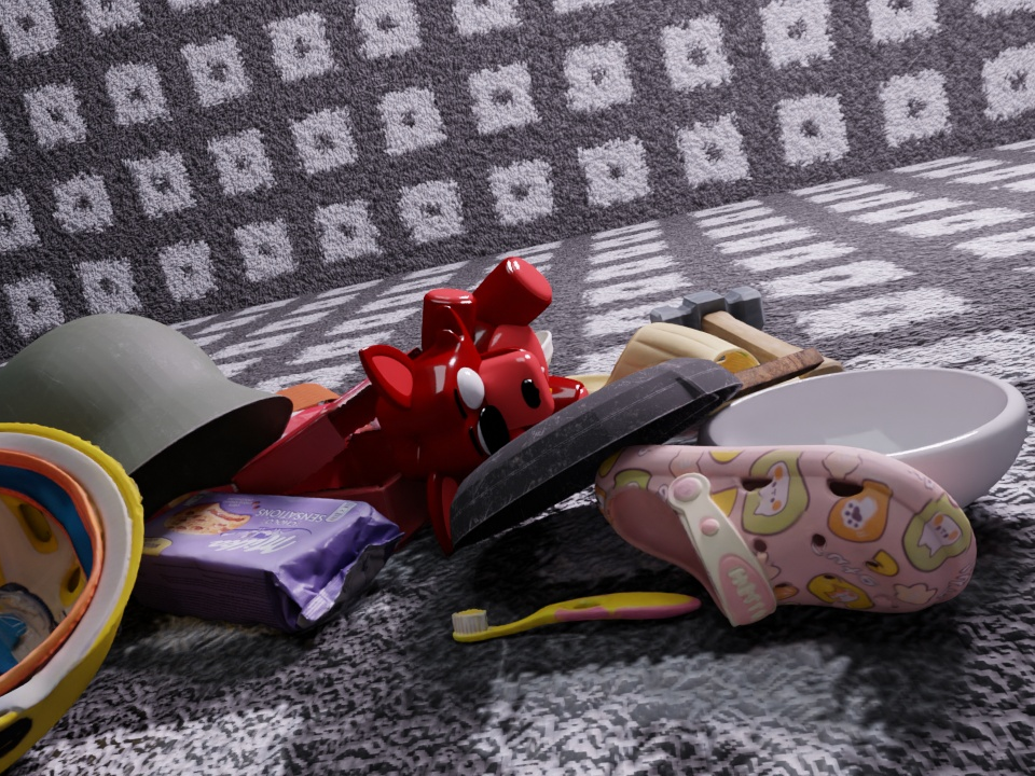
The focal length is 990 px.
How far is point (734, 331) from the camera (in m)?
0.948
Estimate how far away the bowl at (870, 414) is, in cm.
57.3
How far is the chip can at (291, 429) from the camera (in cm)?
89.8
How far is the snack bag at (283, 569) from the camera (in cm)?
66.4
